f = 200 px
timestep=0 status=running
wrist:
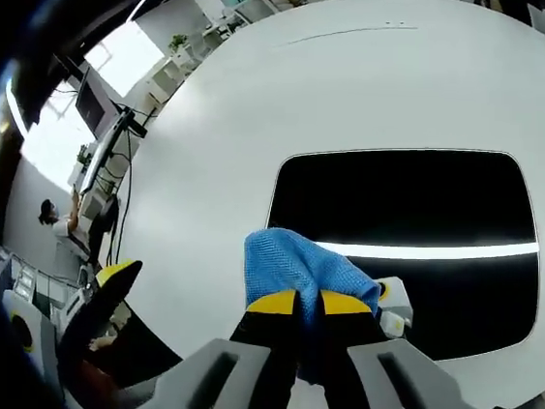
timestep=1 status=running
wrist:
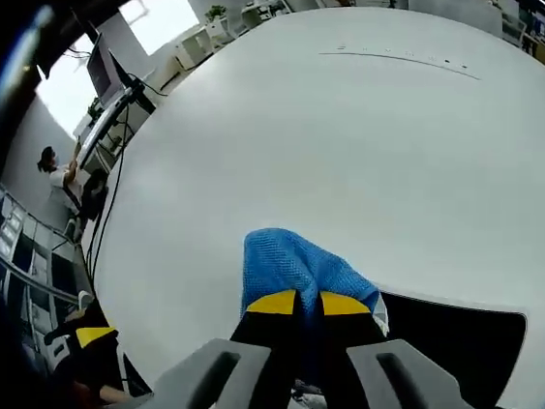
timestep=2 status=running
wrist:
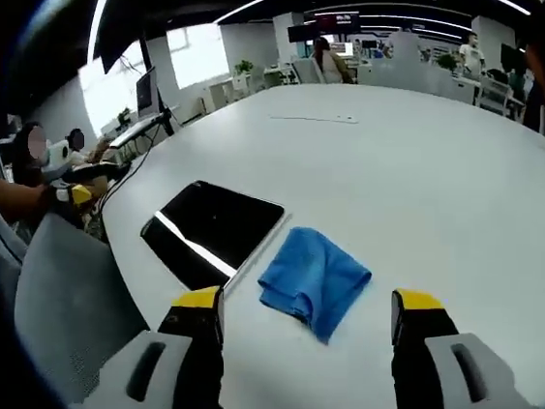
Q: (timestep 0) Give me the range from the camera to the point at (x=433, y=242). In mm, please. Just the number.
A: 101
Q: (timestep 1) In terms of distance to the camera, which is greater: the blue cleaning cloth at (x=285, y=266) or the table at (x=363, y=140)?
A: table
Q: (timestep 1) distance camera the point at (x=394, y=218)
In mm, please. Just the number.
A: 137
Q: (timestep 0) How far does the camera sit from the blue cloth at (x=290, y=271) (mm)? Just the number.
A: 110
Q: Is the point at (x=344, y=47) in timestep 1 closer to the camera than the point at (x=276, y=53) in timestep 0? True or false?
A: True.
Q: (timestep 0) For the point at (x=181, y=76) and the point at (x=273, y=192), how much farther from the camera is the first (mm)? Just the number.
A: 3096
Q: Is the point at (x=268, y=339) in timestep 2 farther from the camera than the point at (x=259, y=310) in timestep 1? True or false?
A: True.
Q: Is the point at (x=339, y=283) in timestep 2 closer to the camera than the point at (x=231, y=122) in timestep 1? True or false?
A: True.
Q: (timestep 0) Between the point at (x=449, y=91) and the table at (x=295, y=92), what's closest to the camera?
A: point at (x=449, y=91)
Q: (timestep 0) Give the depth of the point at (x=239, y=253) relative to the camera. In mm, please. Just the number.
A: 177
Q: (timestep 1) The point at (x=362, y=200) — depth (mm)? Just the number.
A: 155
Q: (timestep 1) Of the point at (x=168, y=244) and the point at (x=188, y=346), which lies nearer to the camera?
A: point at (x=188, y=346)
